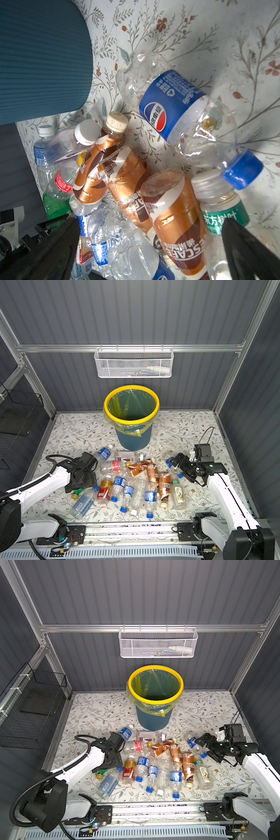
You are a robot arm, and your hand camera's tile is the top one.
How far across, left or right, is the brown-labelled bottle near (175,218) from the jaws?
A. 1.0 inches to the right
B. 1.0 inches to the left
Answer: A
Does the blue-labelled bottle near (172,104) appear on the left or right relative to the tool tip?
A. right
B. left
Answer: A
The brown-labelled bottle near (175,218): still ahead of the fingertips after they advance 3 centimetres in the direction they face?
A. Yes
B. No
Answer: A
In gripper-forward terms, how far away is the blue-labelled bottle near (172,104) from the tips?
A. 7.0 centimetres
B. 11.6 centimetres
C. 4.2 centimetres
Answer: A
